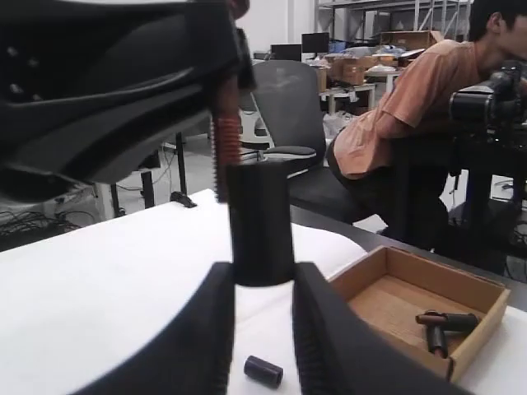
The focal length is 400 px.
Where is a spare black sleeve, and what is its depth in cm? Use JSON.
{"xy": [263, 371], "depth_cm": 37.5}
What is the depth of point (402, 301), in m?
0.493
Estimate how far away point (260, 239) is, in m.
0.112
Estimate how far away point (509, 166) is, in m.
1.174
